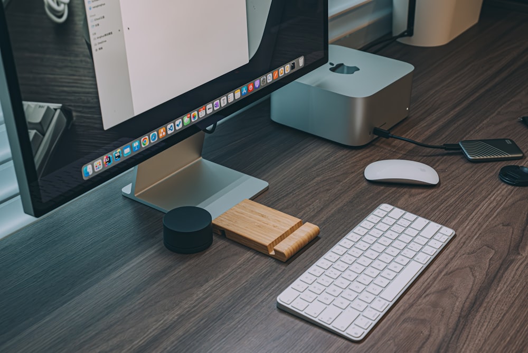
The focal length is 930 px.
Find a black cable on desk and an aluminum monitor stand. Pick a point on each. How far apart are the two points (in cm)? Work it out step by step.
Black cable on desk: at (408, 140), depth ≈ 161.5 cm
Aluminum monitor stand: at (190, 180), depth ≈ 148.5 cm
Offset across the image ≈ 37.5 cm
Depth offset = 161.5 − 148.5 = 13.0 cm
Distance = √(offset across the image² + depth offset²) = √(37.5² + 13.0²) = 39.7 cm
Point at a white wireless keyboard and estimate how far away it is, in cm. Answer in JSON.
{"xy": [365, 272], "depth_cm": 130.2}
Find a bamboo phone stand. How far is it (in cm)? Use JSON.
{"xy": [264, 230], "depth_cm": 137.1}
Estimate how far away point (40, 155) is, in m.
1.185
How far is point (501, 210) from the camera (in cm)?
143.6
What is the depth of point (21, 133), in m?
1.164
